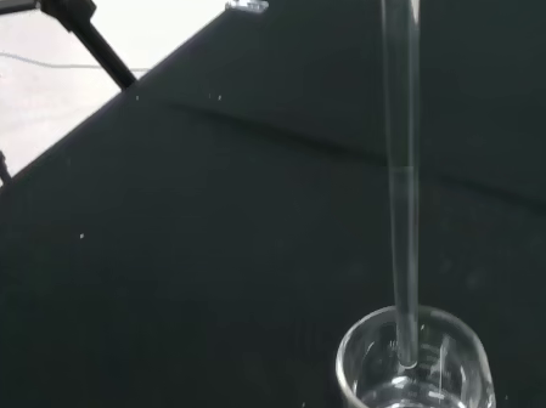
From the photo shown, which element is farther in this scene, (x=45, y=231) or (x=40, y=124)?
(x=40, y=124)

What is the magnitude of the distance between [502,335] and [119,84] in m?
0.459

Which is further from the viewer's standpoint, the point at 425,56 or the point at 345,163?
the point at 425,56

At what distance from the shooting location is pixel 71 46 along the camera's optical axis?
225.1 cm

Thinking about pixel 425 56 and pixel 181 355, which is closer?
pixel 181 355

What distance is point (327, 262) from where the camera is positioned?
1.689 feet

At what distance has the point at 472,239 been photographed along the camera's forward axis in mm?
513

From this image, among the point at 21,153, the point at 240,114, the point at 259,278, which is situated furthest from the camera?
the point at 21,153

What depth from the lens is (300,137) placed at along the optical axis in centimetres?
62.5

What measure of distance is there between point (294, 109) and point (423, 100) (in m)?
0.112

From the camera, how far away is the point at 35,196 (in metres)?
0.611

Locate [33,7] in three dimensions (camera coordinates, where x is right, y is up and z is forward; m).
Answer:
(-0.222, 0.183, 0.707)

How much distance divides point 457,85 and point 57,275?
372 millimetres

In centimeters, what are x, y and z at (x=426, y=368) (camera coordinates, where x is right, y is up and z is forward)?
(7.8, -8.5, 37.7)

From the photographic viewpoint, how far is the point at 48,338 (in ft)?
1.628

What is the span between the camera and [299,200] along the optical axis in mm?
567

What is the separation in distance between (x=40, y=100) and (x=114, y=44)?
32.8cm

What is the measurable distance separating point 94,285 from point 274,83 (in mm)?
271

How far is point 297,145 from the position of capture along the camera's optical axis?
2.030 feet

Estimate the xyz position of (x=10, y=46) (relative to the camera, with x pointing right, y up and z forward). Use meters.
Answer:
(-0.794, 0.476, 2.299)

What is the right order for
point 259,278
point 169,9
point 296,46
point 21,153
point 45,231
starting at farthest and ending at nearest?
point 169,9 > point 21,153 > point 296,46 > point 45,231 > point 259,278

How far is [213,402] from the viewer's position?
0.442 metres

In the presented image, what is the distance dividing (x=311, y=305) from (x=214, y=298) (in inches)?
2.65
